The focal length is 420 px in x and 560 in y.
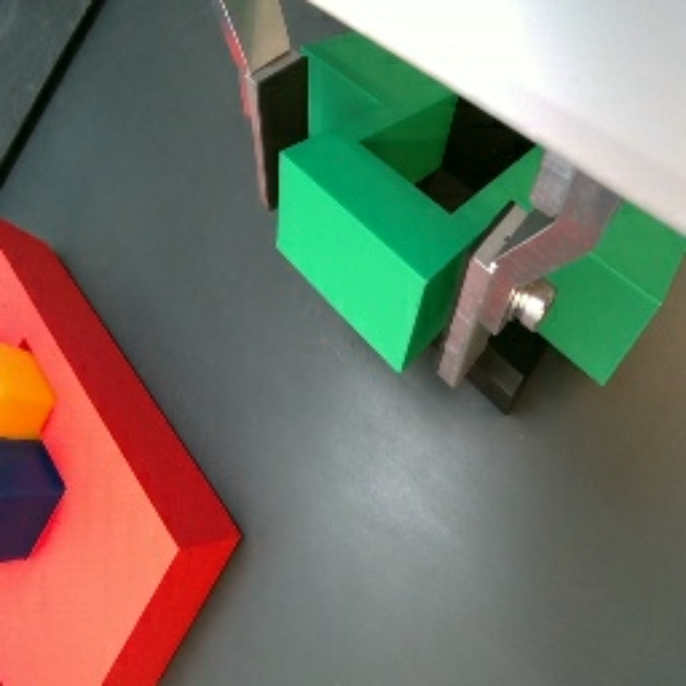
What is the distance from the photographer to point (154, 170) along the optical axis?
0.956ft

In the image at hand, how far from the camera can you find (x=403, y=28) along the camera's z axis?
76 mm

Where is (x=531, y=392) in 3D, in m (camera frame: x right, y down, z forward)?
(0.088, 0.016, 0.188)

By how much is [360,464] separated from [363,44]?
0.506 ft

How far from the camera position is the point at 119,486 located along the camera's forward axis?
18.8 centimetres

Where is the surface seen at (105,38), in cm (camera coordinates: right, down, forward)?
(-18.5, -18.6, 33.5)

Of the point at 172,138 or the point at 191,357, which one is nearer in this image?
the point at 191,357

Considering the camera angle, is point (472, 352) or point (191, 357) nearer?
point (472, 352)

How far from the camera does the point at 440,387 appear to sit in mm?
202

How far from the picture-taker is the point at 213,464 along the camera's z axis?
0.235 m

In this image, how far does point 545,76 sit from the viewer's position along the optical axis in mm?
63

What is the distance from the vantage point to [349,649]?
19.4 centimetres

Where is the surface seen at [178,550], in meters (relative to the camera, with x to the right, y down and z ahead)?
(-0.065, 0.064, 0.173)

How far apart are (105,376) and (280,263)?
0.107m

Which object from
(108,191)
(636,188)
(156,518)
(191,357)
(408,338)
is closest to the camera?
(636,188)

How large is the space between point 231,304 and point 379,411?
10.2cm

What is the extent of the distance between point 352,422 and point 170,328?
0.128 m

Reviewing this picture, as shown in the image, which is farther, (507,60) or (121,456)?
(121,456)

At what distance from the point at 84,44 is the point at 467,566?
40.5 centimetres

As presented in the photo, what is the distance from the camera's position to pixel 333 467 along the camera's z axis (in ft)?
0.696

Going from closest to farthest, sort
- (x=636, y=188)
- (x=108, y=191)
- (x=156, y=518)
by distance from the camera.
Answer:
(x=636, y=188) → (x=156, y=518) → (x=108, y=191)

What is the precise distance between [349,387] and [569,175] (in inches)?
5.52

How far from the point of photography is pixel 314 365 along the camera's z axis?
0.739 feet
